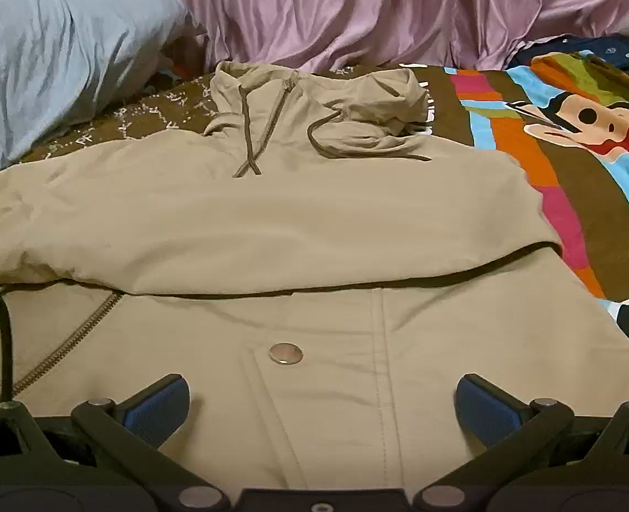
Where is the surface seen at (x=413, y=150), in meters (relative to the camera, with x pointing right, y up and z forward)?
(0.103, 0.112, 0.419)

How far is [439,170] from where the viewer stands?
365 millimetres

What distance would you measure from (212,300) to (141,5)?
3.129ft

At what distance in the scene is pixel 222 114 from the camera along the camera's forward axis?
1.580 ft

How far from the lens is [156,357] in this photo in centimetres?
18.3

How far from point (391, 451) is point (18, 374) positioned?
0.597ft

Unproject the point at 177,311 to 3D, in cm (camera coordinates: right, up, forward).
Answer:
(-7.5, -3.0, 21.7)

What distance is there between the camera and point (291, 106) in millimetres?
463

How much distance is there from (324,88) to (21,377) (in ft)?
1.493

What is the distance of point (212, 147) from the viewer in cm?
44.1

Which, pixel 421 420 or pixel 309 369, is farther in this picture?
pixel 309 369

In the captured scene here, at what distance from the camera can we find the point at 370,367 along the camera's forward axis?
0.548 feet

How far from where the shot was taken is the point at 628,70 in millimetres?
776

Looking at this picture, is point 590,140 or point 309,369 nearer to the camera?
point 309,369

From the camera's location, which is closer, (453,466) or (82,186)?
(453,466)

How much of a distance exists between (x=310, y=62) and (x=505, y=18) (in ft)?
2.103

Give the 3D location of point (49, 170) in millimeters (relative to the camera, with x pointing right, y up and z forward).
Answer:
(-339, 113, 444)

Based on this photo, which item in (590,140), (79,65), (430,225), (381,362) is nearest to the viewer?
(381,362)

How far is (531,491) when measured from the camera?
1.93 inches

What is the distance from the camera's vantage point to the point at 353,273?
0.232 metres

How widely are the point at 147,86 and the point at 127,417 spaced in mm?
1167

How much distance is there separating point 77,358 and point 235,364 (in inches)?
3.40

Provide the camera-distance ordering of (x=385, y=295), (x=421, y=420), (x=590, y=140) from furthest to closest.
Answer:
(x=590, y=140), (x=385, y=295), (x=421, y=420)
